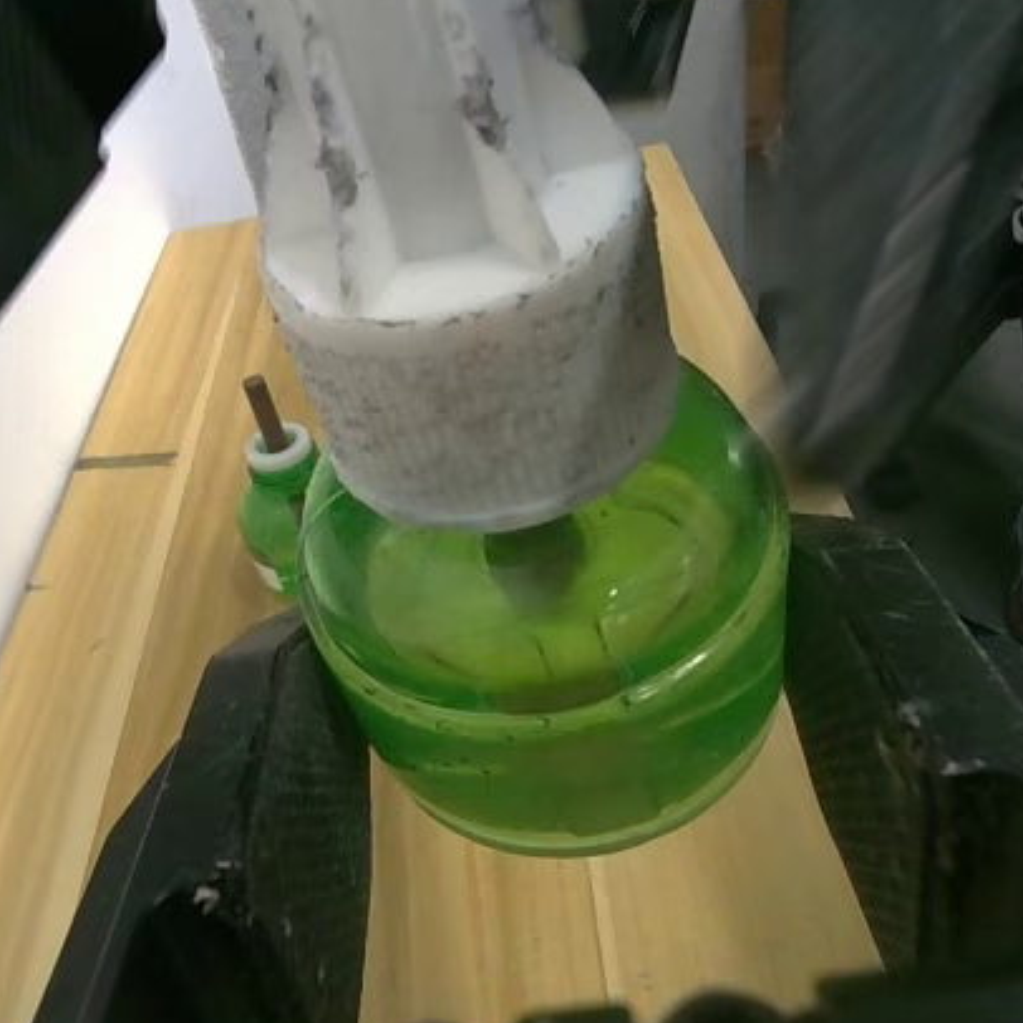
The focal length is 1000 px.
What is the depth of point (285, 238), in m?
0.061
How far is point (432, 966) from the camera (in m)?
0.226
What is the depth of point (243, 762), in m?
0.069
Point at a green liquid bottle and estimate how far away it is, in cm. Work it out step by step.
Pixel: (540, 613)
Edges: (343, 691), (787, 566)
Span in the image = sqrt((787 - 343)^2 + (691 - 566)^2) = 461 px
Actual span ≈ 3.7 cm
Distance from the camera = focal length * actual span / span in the image = 1000 * 3.7 / 461 = 8.0 cm
